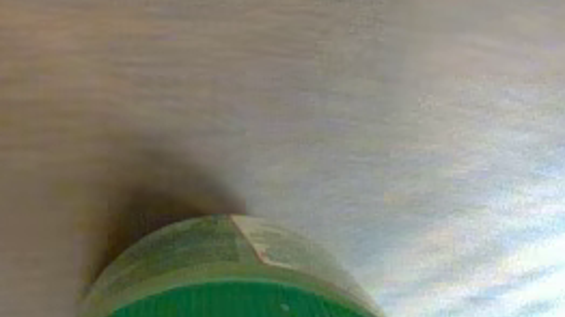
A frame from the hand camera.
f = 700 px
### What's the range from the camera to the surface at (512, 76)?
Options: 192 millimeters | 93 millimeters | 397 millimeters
192 millimeters

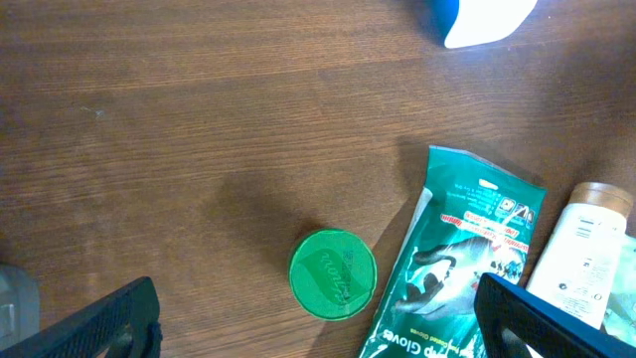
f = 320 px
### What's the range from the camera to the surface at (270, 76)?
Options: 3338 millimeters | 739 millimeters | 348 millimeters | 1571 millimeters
348 millimeters

